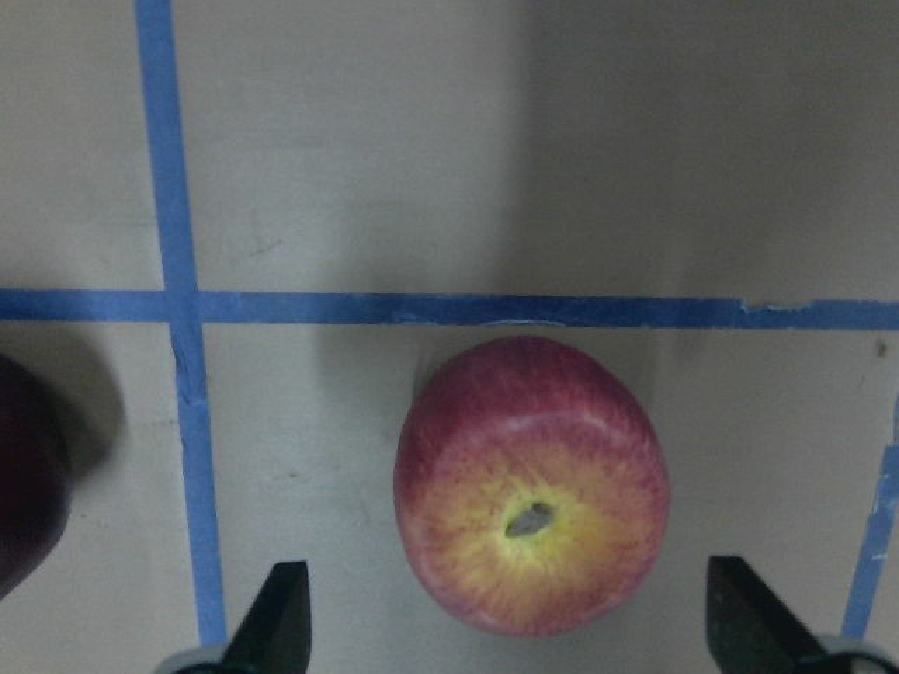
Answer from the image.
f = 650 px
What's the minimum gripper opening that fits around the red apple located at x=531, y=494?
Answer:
About 2.7in across.
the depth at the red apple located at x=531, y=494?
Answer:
It's roughly 6.1in from the lens.
